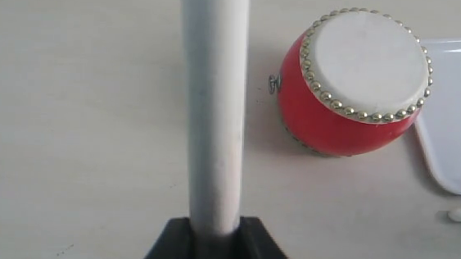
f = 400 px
The true width of the drum is 131 mm.
From the look of it, the drum is 353 mm from the camera.
